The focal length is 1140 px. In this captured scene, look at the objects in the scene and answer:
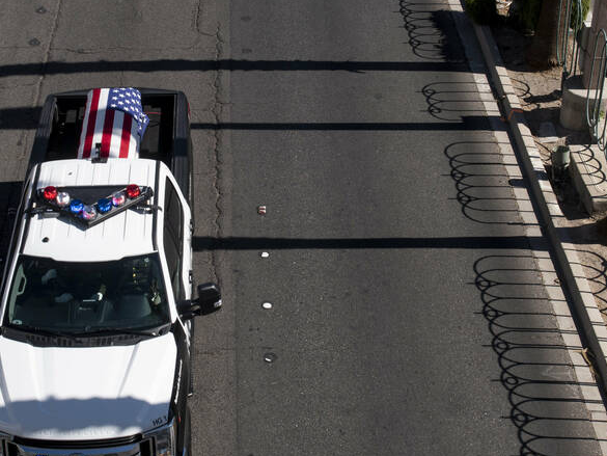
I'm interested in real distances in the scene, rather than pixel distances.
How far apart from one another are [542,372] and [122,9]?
9.82m

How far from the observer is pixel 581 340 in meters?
12.1

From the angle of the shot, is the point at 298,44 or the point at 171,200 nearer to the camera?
the point at 171,200

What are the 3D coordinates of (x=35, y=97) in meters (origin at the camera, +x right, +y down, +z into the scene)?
(-3.72, -1.81, 16.10)

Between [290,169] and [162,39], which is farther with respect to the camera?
[162,39]

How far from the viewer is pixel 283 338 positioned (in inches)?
474

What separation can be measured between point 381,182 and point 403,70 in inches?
118

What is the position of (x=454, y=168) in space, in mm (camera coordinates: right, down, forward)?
(1954, -761, 14716)

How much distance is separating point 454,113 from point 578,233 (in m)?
3.06

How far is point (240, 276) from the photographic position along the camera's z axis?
42.3 feet

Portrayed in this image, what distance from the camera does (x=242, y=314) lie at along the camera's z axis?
40.6 feet

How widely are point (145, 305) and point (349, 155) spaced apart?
5144mm

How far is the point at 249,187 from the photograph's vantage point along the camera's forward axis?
47.0 ft

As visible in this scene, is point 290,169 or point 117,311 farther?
point 290,169

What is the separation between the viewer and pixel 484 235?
1356 centimetres

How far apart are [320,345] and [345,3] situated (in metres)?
8.20

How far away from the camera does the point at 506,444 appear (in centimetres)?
1080

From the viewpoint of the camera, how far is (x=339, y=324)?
12.2 metres

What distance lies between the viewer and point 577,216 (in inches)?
546

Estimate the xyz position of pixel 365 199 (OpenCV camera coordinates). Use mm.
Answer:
(768, -344, 14082)

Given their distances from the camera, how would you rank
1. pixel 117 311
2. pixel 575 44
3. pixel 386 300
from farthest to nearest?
pixel 575 44, pixel 386 300, pixel 117 311

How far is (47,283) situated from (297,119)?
5.87 meters

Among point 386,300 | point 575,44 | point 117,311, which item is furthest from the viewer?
point 575,44
